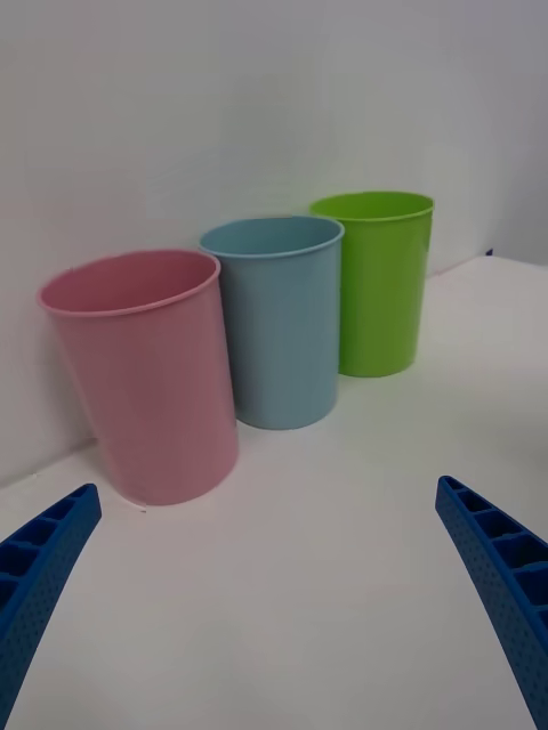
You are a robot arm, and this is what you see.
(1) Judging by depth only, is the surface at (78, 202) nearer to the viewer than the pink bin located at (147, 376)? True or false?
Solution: False.
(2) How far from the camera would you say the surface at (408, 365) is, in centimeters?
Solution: 64.7 cm.
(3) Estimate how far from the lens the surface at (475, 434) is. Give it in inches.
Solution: 20.4 in.
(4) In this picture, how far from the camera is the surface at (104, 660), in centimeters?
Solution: 33.8 cm.
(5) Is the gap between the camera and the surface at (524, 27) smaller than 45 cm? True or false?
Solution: False.
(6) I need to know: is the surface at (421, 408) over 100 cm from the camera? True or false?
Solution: False.
